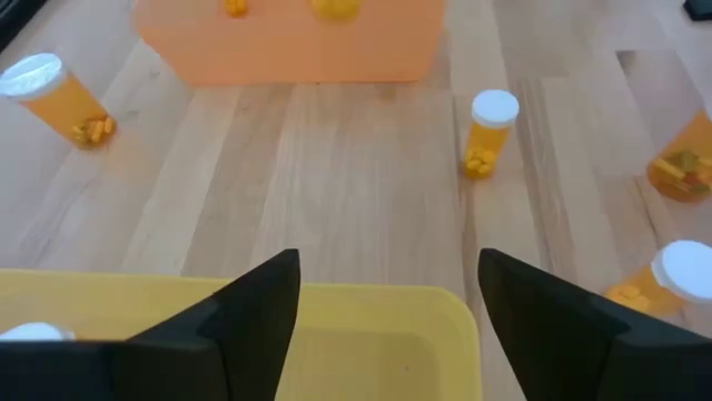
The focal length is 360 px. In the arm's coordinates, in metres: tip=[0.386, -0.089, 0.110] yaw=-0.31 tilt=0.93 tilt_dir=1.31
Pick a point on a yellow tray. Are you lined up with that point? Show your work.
Yellow tray: at (384, 345)
Where the gripper would land if lowered vertically: (391, 346)
Error right in the picture ≈ -0.004 m
Error up in the picture ≈ 0.001 m
Picture right, in the arm's axes = (cos(yaw), sin(yaw)) = (cos(-0.31), sin(-0.31)) = (0.952, -0.305)
Picture up, in the arm's axes = (-sin(yaw), cos(yaw)) = (0.305, 0.952)
Move = error right * picture right + error up * picture up = -0.004 * (0.952, -0.305) + 0.001 * (0.305, 0.952) = (-0.004, 0.002) m
New position = tip + move = (0.386, -0.089) + (-0.004, 0.002) = (0.382, -0.087) m
Distance to move = sqrt((-0.004)^2 + 0.002^2) = 0.004 m
Lined up (within 0.02 m)? 0.004 < 0.02, so yes
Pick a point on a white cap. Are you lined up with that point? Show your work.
White cap: at (495, 105)
Where the gripper would land if lowered vertically: (391, 346)
Error right in the picture ≈ 0.066 m
Error up in the picture ≈ 0.119 m
Picture right, in the arm's axes = (cos(yaw), sin(yaw)) = (cos(-0.31), sin(-0.31)) = (0.952, -0.305)
Picture up, in the arm's axes = (-sin(yaw), cos(yaw)) = (0.305, 0.952)
Move = error right * picture right + error up * picture up = 0.066 * (0.952, -0.305) + 0.119 * (0.305, 0.952) = (0.099, 0.093) m
New position = tip + move = (0.386, -0.089) + (0.099, 0.093) = (0.485, 0.004) m
Distance to move = sqrt(0.099^2 + 0.093^2) = 0.136 m
Lined up (within 0.02 m)? 0.136 >= 0.02, so no
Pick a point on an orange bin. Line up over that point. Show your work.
Orange bin: at (278, 45)
Where the gripper would land if lowered vertically: (391, 346)
Error right in the picture ≈ -0.080 m
Error up in the picture ≈ 0.219 m
Picture right, in the arm's axes = (cos(yaw), sin(yaw)) = (cos(-0.31), sin(-0.31)) = (0.952, -0.305)
Picture up, in the arm's axes = (-sin(yaw), cos(yaw)) = (0.305, 0.952)
Move = error right * picture right + error up * picture up = -0.080 * (0.952, -0.305) + 0.219 * (0.305, 0.952) = (-0.009, 0.233) m
New position = tip + move = (0.386, -0.089) + (-0.009, 0.233) = (0.377, 0.144) m
Distance to move = sqrt((-0.009)^2 + 0.233^2) = 0.233 m
Lined up already (within 0.02 m)? 0.233 >= 0.02, so no
